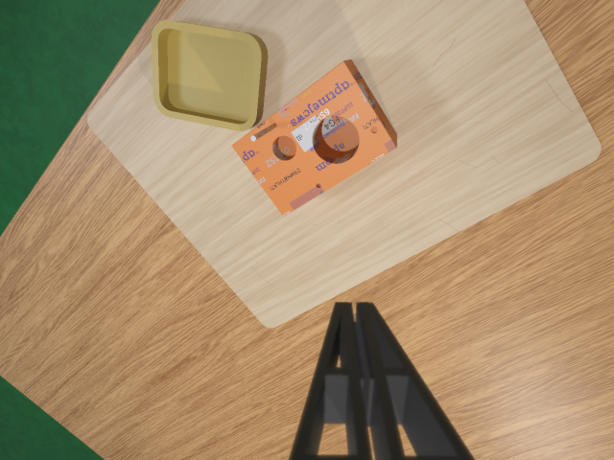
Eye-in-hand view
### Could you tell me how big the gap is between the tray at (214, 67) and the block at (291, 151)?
0.5cm.

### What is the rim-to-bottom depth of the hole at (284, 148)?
2.0cm.

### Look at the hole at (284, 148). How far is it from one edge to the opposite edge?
2.4cm.

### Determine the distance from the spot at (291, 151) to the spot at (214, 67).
12.8cm.

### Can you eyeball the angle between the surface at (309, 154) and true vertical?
89 degrees.

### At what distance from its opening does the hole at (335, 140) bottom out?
5.1cm.

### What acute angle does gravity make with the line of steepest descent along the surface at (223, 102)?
90 degrees.

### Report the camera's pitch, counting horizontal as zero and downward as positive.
62 degrees.

